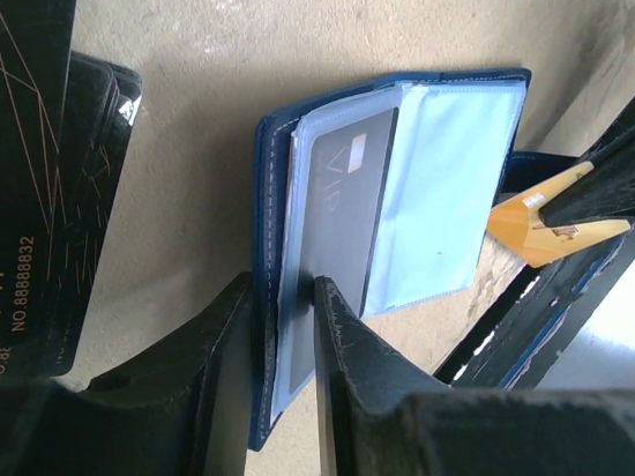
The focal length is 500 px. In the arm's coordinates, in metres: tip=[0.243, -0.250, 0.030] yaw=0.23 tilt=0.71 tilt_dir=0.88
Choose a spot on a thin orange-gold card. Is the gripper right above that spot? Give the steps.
Thin orange-gold card: at (540, 244)
Spot straight below the gripper: (285, 284)
Gap right in the picture: about 0.153 m
Gap up in the picture: about -0.037 m, ignoring height (the point only appears above the landing spot because of the viewpoint)
Picture right, in the arm's axes = (cos(yaw), sin(yaw)) = (cos(0.23), sin(0.23)) = (0.974, 0.228)
Picture up, in the arm's axes = (-sin(yaw), cos(yaw)) = (-0.228, 0.974)
Move = gap right * picture right + gap up * picture up = 0.153 * (0.974, 0.228) + (-0.037) * (-0.228, 0.974) = (0.157, -0.001) m
Target = tip + move = (0.243, -0.250) + (0.157, -0.001) = (0.400, -0.251) m
Length of the move = sqrt(0.157^2 + (-0.001)^2) = 0.157 m
Lined up (within 0.02 m)? 0.157 >= 0.02, so no
